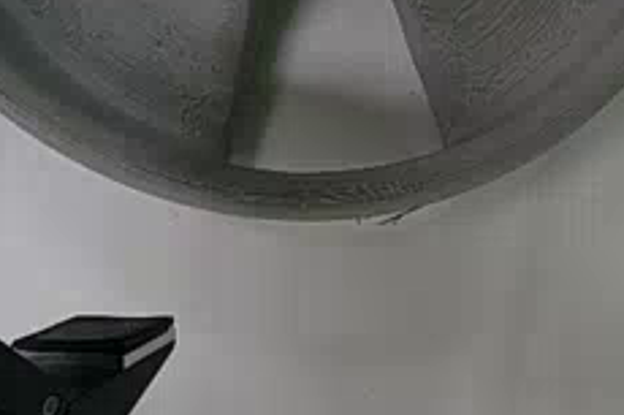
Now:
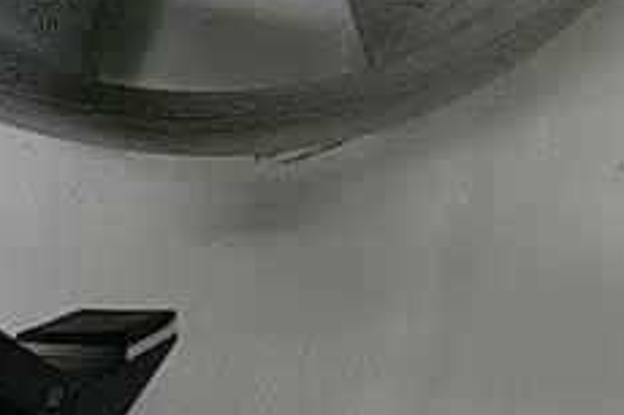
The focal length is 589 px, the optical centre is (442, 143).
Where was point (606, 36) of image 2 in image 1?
out of view
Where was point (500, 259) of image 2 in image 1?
[562, 296]
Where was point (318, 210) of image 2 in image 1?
[408, 260]
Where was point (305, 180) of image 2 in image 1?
[396, 235]
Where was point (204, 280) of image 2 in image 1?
[318, 322]
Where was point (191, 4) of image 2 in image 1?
[301, 96]
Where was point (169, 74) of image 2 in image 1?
[286, 155]
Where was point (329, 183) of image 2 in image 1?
[416, 237]
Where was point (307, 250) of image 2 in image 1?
[401, 294]
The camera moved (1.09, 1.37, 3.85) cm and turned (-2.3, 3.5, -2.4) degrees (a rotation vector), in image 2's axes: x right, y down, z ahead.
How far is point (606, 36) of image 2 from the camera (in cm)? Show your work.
In image 1: out of view, so can't triangulate
Depth ≈ 20.1 cm
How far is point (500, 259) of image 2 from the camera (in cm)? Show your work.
In image 1: (562, 296)
Lens distortion: small
Corrected for the turn = (562, 296) rotated by (2.3, -3.5, 2.4) degrees = (518, 274)
Shift in x = 518 − 500 = 18 px
Pixels from centre = 518 − 442 = 76 px
Depth = (focal length × move right − pixels from centre × move ahead) / shift = (589 × 1.09 − 76 × 3.85) / 18 = (642.01 − 292.6) / 18 = 349.41 / 18 = 19.4 cm
